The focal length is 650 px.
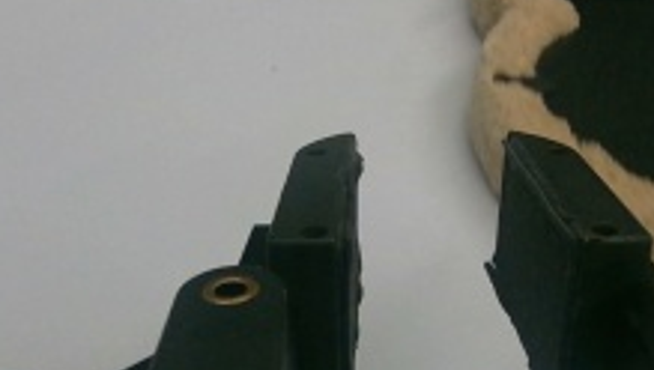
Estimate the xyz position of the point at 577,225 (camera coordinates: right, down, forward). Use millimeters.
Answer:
(32, 5, 80)

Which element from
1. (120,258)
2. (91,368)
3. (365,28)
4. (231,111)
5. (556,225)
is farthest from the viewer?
(365,28)

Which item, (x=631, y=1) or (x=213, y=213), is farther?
(x=631, y=1)

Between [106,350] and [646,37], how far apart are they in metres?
0.224

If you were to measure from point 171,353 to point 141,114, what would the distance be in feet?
0.576

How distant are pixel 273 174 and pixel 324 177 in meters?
0.116

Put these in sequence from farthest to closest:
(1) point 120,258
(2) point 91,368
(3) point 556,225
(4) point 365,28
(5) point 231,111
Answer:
(4) point 365,28 > (5) point 231,111 > (1) point 120,258 > (2) point 91,368 > (3) point 556,225

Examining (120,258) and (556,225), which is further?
(120,258)

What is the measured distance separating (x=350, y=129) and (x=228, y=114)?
43 millimetres

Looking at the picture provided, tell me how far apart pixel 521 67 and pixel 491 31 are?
0.085 ft

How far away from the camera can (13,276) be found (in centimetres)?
18.1

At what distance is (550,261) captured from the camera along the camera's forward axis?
0.085 m

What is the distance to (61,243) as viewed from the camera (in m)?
0.190

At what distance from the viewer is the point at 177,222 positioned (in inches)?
7.79

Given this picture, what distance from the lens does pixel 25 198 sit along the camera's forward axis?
0.201 meters

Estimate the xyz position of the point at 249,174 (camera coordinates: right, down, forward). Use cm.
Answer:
(-2.4, -0.3, 21.4)

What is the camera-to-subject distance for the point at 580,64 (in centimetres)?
23.5

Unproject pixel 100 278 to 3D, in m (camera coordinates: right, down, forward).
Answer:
(-0.061, 0.026, 0.182)

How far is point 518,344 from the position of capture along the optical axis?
17.3 centimetres

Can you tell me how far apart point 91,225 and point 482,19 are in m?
0.179

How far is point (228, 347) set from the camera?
68 millimetres

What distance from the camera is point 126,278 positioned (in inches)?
7.18

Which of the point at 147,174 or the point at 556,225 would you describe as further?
the point at 147,174
